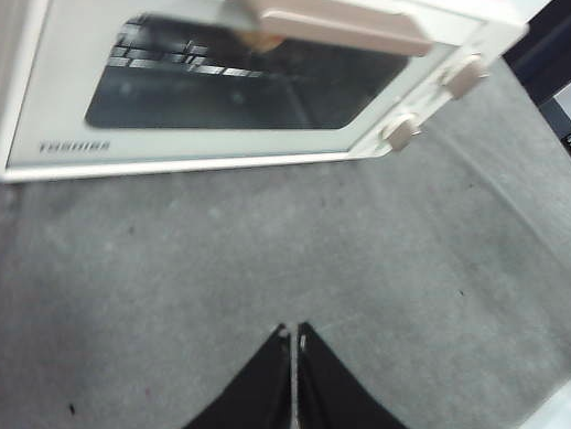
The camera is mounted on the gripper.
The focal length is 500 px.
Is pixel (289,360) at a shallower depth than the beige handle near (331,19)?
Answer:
Yes.
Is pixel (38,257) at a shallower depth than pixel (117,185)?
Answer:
Yes.
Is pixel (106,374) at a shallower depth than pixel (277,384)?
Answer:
No.
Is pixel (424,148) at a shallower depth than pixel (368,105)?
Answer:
No.
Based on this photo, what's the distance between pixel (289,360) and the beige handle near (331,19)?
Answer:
20 centimetres.
